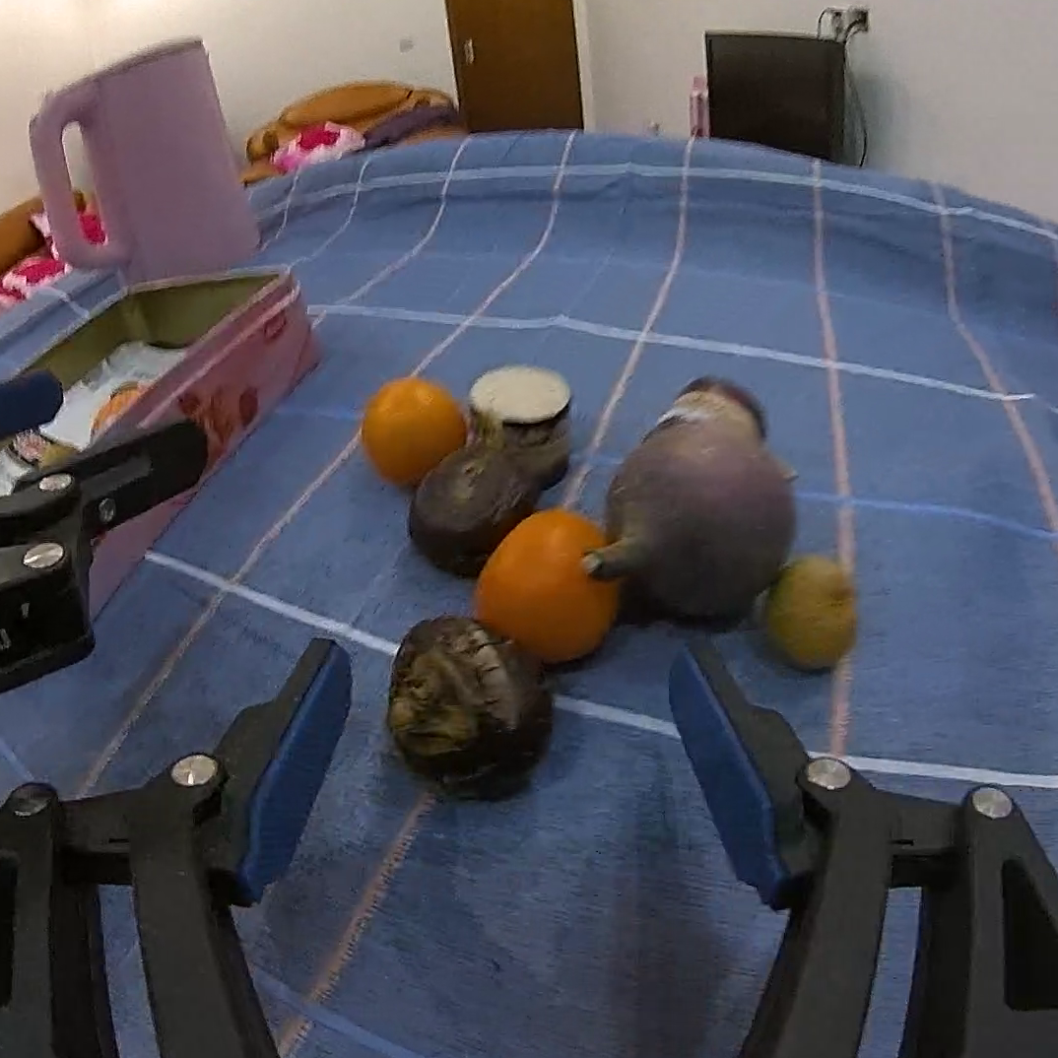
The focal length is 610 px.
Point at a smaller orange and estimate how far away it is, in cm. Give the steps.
Position in the image: (414, 425)
Opposite edges: (370, 459), (451, 393)
Span in the image = sqrt((451 - 370)**2 + (459 - 393)**2) = 104 px
Actual span ~ 3.4 cm
Depth = focal length * actual span / span in the image = 610 * 3.4 / 104 = 19.9 cm
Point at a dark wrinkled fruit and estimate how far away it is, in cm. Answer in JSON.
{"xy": [469, 718], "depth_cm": 11.2}
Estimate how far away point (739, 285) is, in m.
0.307
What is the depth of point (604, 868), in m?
0.106
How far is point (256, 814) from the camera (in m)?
0.067
